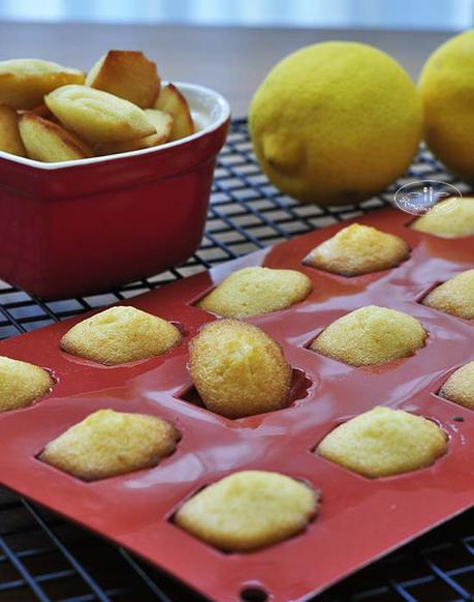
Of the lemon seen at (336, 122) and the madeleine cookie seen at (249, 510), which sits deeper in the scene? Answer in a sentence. Seen from the camera, of the lemon seen at (336, 122) and the madeleine cookie seen at (249, 510) the further one is the lemon.
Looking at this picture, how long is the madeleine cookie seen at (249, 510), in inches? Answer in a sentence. Along its longest axis, the madeleine cookie seen at (249, 510) measures 1.6 in.
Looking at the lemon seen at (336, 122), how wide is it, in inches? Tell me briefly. The lemon seen at (336, 122) is approximately 2.7 in in width.
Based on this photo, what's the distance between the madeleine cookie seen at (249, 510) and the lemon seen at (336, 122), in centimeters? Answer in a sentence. The distance from the madeleine cookie seen at (249, 510) to the lemon seen at (336, 122) is 24.2 cm.
